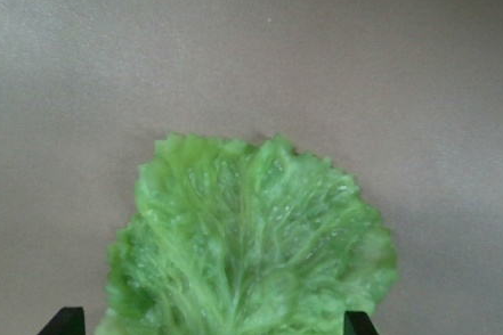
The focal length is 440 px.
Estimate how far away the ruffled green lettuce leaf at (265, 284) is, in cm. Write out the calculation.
Physical size: about 12.0 cm
Edges: (108, 281), (389, 288)
Apparent size = sqrt((389 - 108)^2 + (288 - 281)^2) = 281 px
Depth = focal length * physical size / apparent size = 440 * 12.0 / 281 = 18.8 cm
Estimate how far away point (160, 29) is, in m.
0.19
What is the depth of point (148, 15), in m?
0.19
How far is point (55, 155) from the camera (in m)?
0.19
